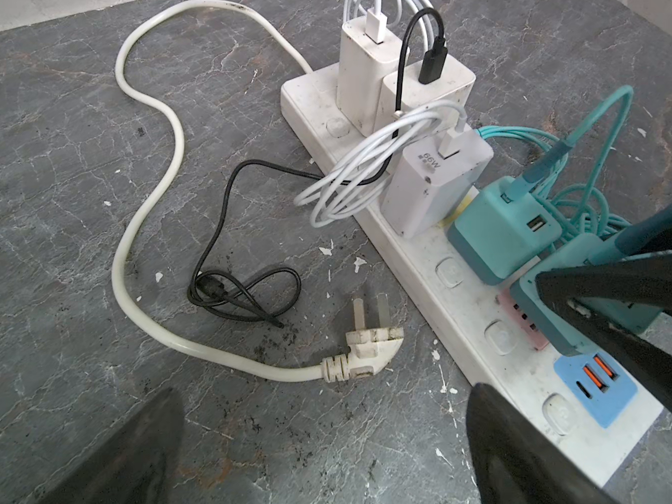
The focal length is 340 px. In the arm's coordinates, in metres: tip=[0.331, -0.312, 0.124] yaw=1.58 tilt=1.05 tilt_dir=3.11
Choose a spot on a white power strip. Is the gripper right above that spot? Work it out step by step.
White power strip: pixel (495, 356)
Going straight down, the gripper lands at: (312, 432)
Error right in the image ≈ 0.099 m
Error up in the image ≈ 0.033 m
Image right, in the arm's axes = (cos(yaw), sin(yaw)) = (cos(1.58), sin(1.58)) = (-0.009, 1.000)
Image up, in the arm's axes = (-sin(yaw), cos(yaw)) = (-1.000, -0.009)
Move = error right × image right + error up × image up = 0.099 × (-0.009, 1.000) + 0.033 × (-1.000, -0.009) = (-0.034, 0.099) m
New position = tip + move = (0.331, -0.312) + (-0.034, 0.099) = (0.297, -0.213) m
Length of the move = √((-0.034)² + 0.099²) = 0.105 m
Lined up (within 0.02 m)? 0.105 ≥ 0.02, so no
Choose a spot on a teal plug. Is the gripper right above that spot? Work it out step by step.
Teal plug: pixel (502, 230)
Going straight down, the gripper lands at: (312, 432)
Error right in the image ≈ 0.095 m
Error up in the image ≈ 0.083 m
Image right, in the arm's axes = (cos(yaw), sin(yaw)) = (cos(1.58), sin(1.58)) = (-0.009, 1.000)
Image up, in the arm's axes = (-sin(yaw), cos(yaw)) = (-1.000, -0.009)
Move = error right × image right + error up × image up = 0.095 × (-0.009, 1.000) + 0.083 × (-1.000, -0.009) = (-0.084, 0.094) m
New position = tip + move = (0.331, -0.312) + (-0.084, 0.094) = (0.247, -0.218) m
Length of the move = √((-0.084)² + 0.094²) = 0.126 m
Lined up (within 0.02 m)? 0.126 ≥ 0.02, so no
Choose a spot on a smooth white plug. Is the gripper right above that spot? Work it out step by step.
Smooth white plug: pixel (375, 343)
Going straight down, the gripper lands at: (312, 432)
Error right in the image ≈ 0.033 m
Error up in the image ≈ 0.040 m
Image right, in the arm's axes = (cos(yaw), sin(yaw)) = (cos(1.58), sin(1.58)) = (-0.009, 1.000)
Image up, in the arm's axes = (-sin(yaw), cos(yaw)) = (-1.000, -0.009)
Move = error right × image right + error up × image up = 0.033 × (-0.009, 1.000) + 0.040 × (-1.000, -0.009) = (-0.040, 0.033) m
New position = tip + move = (0.331, -0.312) + (-0.040, 0.033) = (0.291, -0.279) m
Length of the move = √((-0.040)² + 0.033²) = 0.052 m
Lined up (within 0.02 m)? 0.052 ≥ 0.02, so no
